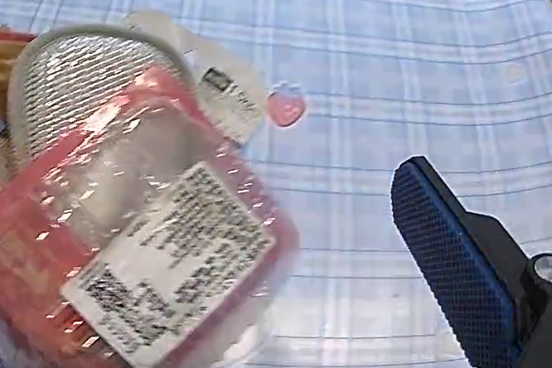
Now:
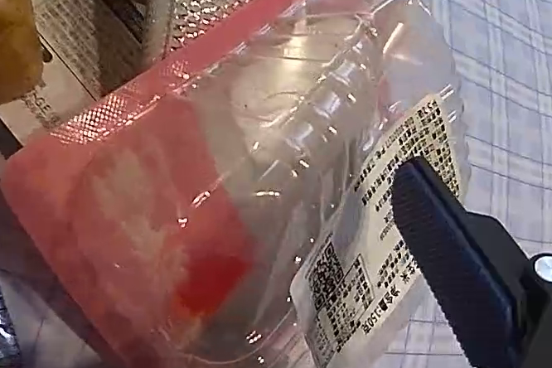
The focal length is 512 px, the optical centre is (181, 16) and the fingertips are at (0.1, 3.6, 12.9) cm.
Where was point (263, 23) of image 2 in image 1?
[81, 145]
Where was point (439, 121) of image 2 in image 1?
[210, 182]
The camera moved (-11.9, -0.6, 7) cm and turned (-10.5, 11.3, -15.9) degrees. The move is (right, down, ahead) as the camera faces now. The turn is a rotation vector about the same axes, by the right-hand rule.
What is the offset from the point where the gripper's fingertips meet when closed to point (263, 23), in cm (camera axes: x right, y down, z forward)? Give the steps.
Match in image 1: (81, 145)
Lens distortion: small
With the camera's turn undone = (81, 145) rotated by (10.5, -11.3, 15.9) degrees = (-45, 7)
Shift in x = -45 - 263 = -308 px
Pixels from centre = -45 - 181 = -226 px
Depth = (focal length × move right - pixels from centre × move ahead) / shift = (512 × (-11.9) - (-226) × 7) / (-308) = (-6092.8 - (-1582)) / (-308) = -4510.8 / (-308) = 14.6 cm
Right of the camera = (x - centre x) × depth / focal length = (263 - 181) × 14.6 / 512 = 2.3 cm
Down from the camera = (y - centre y) × depth / focal length = (23 - 16) × 14.6 / 512 = 0.2 cm
From the fingertips = (right, down, depth) - fingertips = (2.3, 0.2, 14.6) - (0.1, 3.6, 12.9) = (2.2, -3.4, 1.7) cm
Between the fingers? no
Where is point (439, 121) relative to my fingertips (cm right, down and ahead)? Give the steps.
Match in image 1: (210, 182)
Lens distortion: too large to triangulate
Depth ≈ 13.7 cm
Right of the camera ≈ 7.7 cm
Down from the camera ≈ 3.1 cm
From the fingertips = (right, down, depth) - fingertips = (7.7, 3.1, 13.7) - (0.1, 3.6, 12.9) = (7.6, -0.5, 0.8) cm
Between the fingers? no
